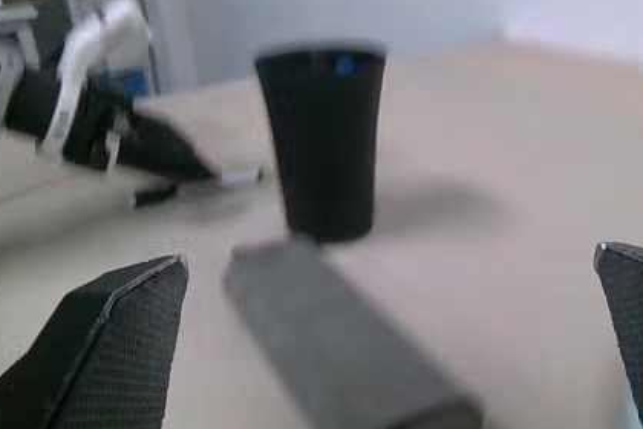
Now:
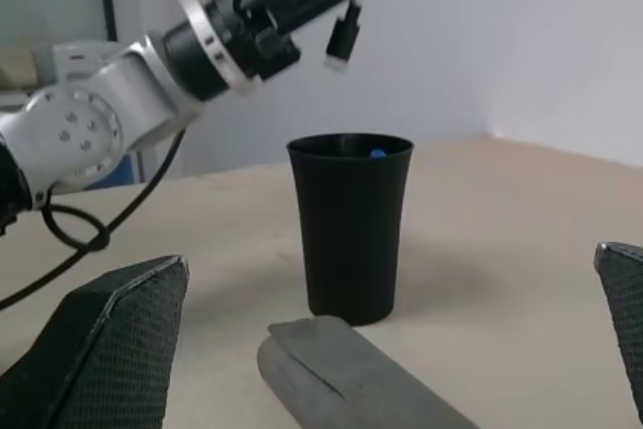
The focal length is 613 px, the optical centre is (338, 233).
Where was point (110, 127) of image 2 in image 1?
moved
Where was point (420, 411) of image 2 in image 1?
[370, 339]
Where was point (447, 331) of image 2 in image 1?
[425, 251]
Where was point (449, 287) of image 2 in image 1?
[434, 203]
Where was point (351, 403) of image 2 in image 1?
[302, 331]
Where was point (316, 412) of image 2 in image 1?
[267, 341]
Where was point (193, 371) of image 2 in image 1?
hidden
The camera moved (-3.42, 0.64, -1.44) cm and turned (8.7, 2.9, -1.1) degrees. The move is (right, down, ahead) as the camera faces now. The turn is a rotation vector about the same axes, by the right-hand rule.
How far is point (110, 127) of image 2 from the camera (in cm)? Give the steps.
Same point in image 1: it moved, so can't triangulate
Estimated depth ≈ 34.1 cm
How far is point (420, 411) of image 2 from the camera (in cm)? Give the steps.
Same point in image 1: (370, 339)
Lens distortion: small
With the camera's turn undone = (370, 339) rotated by (-8.7, -2.9, 1.1) degrees = (336, 438)
Parallax in x = 336 − 420 = -84 px
Pixels from centre = 336 − 338 = -2 px
Depth = (focal length × move right − pixels from centre × move ahead) / parallax = (613 × (-3.42) − (-2) × (-1.44)) / (-84) = (-2096.46 − 2.88) / (-84) = -2099.34 / (-84) = 25.0 cm
